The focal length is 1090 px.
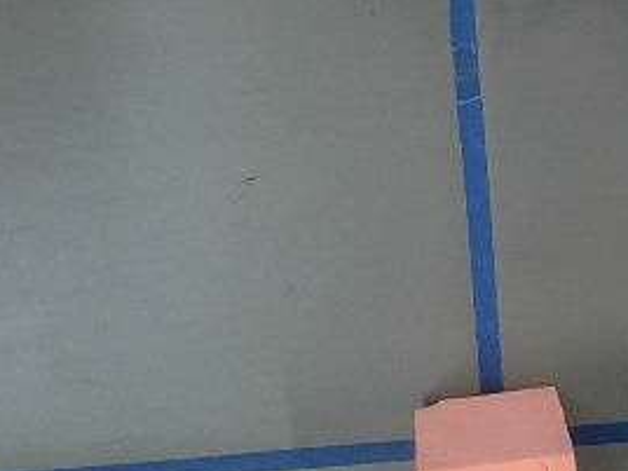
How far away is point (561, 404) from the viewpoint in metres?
0.48

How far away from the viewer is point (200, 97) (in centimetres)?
44.9

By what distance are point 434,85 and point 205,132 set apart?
9.6cm

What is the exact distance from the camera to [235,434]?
0.50m

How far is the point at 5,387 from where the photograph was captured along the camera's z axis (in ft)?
1.64

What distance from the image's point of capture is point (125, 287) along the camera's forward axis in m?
0.48

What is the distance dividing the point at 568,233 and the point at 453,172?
0.06 metres

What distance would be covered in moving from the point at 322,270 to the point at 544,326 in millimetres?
98

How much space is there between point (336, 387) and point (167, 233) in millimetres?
99

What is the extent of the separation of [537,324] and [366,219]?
87 millimetres

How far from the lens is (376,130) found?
1.462ft

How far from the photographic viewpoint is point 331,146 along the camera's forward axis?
1.476 feet

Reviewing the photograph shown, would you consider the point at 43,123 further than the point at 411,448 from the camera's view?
No

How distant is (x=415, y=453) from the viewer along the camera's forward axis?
444 millimetres

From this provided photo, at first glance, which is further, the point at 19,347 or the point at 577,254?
the point at 19,347

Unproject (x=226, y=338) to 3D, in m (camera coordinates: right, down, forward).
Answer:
(-0.037, 0.043, 0.482)

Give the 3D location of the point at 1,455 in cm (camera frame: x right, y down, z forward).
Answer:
(-13.6, 9.5, 51.1)

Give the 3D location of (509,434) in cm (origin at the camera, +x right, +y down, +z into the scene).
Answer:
(7.9, 8.0, 44.3)

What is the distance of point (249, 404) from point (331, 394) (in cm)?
3.6

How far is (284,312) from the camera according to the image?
1.561ft
